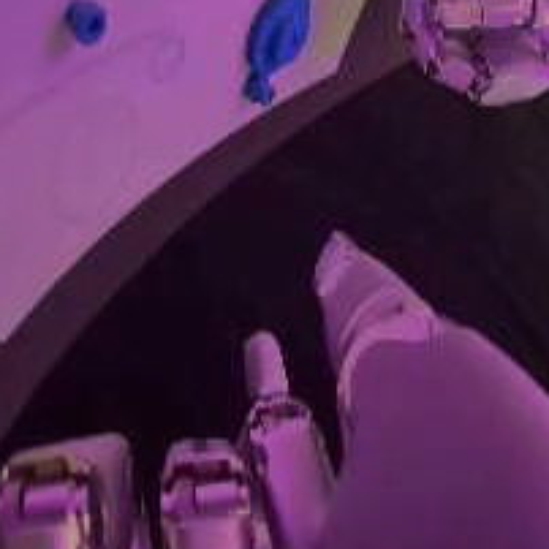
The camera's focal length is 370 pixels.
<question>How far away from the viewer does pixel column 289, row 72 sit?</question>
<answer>approx. 34.2 cm</answer>
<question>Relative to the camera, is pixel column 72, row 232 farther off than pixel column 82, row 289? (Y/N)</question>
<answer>N</answer>
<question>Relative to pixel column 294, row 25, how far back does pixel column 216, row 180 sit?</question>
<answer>approx. 11.6 cm</answer>
